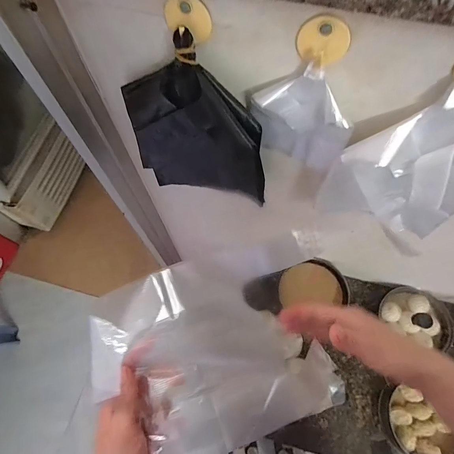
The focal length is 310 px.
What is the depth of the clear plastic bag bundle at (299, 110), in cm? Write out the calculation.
Edges: (280, 81), (325, 171)
Actual size ≈ 12.7 cm
Size in the image = √((325 − 280)² + (171 − 81)²) = 101 px
Depth = focal length × actual size / size in the image = 310 × 12.7 / 101 = 39.0 cm
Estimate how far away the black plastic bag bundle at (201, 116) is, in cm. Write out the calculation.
Edges: (160, 68), (262, 205)
Actual size ≈ 23.9 cm
Size in the image = √((262 − 160)² + (205 − 68)²) = 171 px
Depth = focal length × actual size / size in the image = 310 × 23.9 / 171 = 43.3 cm
